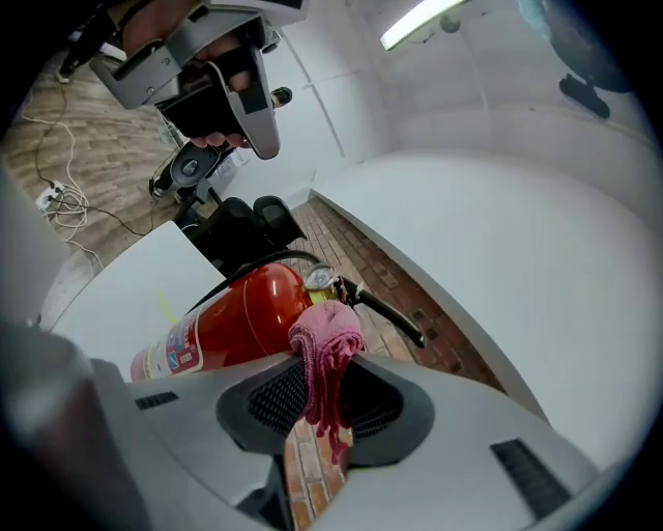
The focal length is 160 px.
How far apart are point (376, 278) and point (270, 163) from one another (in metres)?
2.398

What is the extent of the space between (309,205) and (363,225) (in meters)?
1.471

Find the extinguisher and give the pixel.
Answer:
(243, 312)

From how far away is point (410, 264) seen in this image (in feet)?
1.596

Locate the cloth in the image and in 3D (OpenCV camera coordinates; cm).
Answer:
(326, 335), at (0.0, 3.9, 9.6)

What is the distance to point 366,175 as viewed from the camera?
4.748 feet

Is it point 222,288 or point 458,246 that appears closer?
point 222,288

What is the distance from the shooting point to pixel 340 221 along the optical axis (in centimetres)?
123.1

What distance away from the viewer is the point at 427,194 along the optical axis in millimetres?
699

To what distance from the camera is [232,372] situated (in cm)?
6.4

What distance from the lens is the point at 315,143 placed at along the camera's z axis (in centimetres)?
197.6

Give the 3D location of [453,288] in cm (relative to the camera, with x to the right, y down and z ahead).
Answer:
(31.7, 3.6, 33.1)

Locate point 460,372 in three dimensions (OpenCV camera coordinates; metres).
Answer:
(0.352, 0.259, 0.298)

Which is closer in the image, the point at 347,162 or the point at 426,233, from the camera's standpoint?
the point at 426,233

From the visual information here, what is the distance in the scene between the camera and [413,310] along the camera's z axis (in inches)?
19.19

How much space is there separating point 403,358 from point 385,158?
2495 millimetres

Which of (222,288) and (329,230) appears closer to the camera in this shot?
(222,288)

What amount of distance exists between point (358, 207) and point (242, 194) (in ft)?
6.964

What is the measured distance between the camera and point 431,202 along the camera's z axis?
2.071ft
